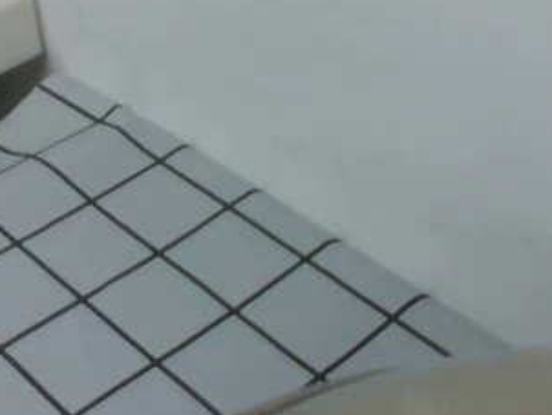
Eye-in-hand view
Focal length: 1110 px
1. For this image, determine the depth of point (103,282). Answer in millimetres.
469
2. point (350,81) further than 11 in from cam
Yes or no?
yes
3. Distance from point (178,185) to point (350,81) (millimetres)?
116
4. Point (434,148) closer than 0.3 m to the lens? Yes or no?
no
